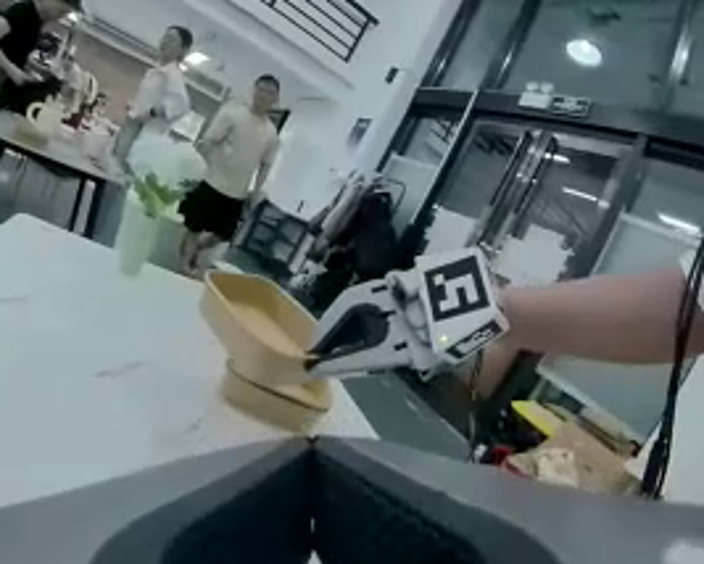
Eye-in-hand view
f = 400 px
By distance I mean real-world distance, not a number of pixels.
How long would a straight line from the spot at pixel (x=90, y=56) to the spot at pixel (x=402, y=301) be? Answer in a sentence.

In the real scene, the spot at pixel (x=90, y=56) and the spot at pixel (x=402, y=301) are separated by 506 cm, point to point.

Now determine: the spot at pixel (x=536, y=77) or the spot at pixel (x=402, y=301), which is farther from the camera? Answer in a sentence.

In this photo, of the spot at pixel (x=536, y=77) and the spot at pixel (x=402, y=301), the more distant one is the spot at pixel (x=536, y=77).

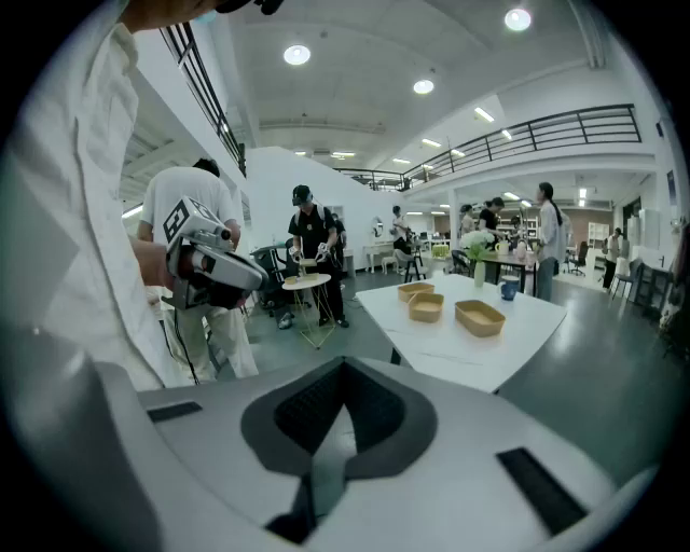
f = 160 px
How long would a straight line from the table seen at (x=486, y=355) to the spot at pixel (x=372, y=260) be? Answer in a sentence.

In the real scene, the table seen at (x=486, y=355) and the spot at pixel (x=372, y=260) are separated by 413 cm, point to point.

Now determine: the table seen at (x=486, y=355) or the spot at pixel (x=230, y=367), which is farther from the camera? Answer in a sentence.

In this photo, of the table seen at (x=486, y=355) and the spot at pixel (x=230, y=367), the more distant one is the spot at pixel (x=230, y=367).

